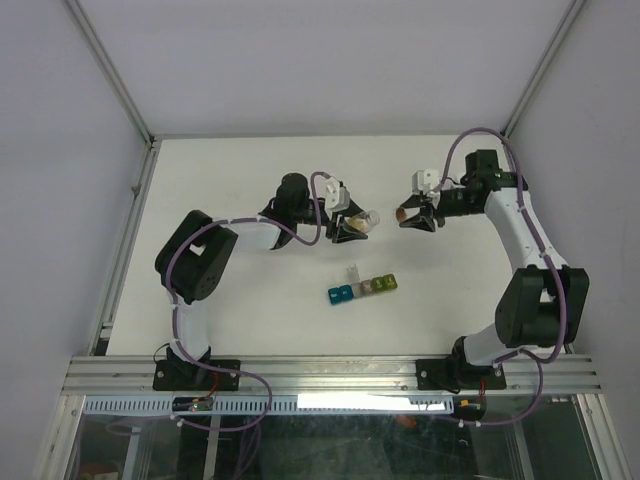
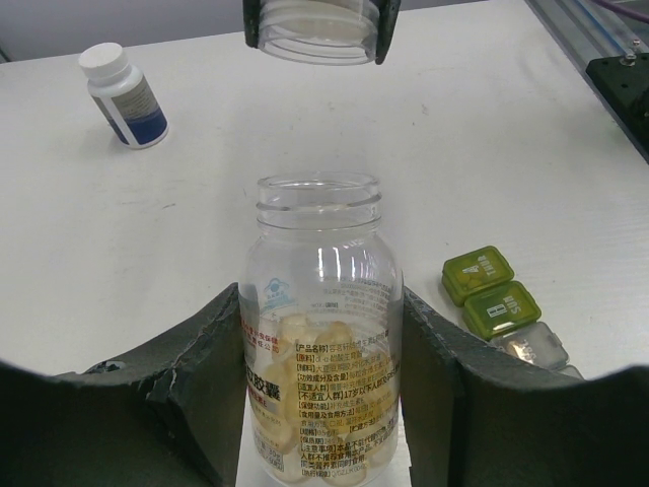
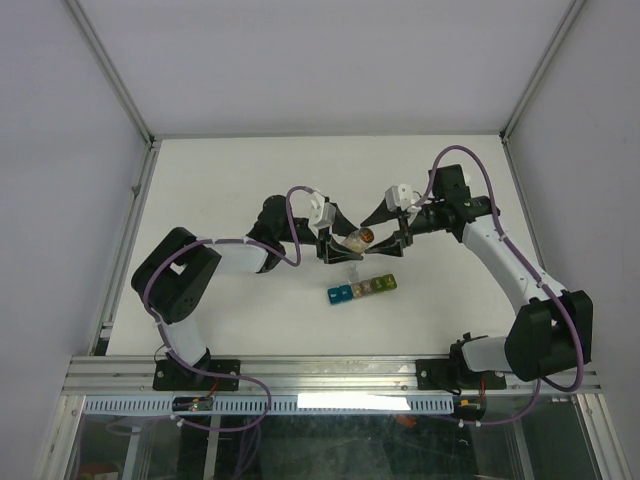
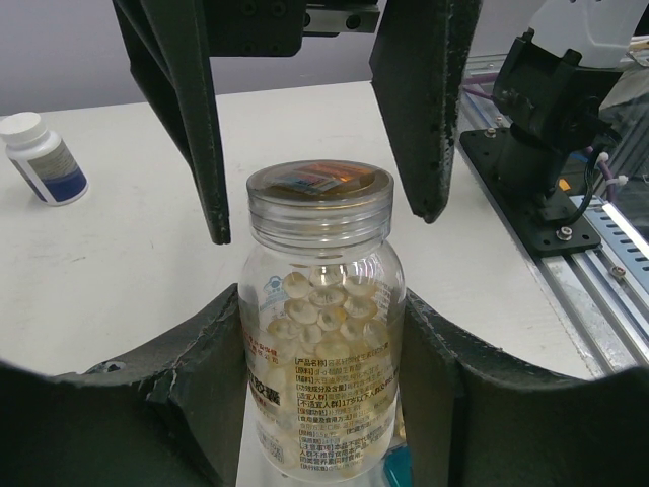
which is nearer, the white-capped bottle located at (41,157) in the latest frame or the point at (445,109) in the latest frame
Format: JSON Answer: {"answer": "point at (445,109) in the latest frame"}
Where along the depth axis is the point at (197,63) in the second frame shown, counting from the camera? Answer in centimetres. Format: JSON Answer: {"answer_cm": 48}
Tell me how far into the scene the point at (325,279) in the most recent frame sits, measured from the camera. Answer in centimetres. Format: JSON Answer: {"answer_cm": 10}
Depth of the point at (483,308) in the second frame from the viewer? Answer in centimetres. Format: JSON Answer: {"answer_cm": 25}
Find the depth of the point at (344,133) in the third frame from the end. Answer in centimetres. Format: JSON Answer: {"answer_cm": 39}
